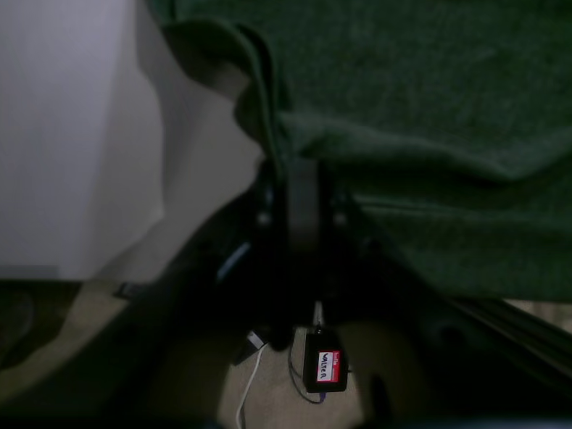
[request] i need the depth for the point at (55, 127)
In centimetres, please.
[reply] 14.3
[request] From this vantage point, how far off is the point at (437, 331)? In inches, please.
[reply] 2.4
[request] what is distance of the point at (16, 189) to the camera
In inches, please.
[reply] 5.6
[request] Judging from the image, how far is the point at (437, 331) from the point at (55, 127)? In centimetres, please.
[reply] 14.3
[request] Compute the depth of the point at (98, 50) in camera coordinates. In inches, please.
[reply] 5.6
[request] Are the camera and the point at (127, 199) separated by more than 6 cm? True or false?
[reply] True
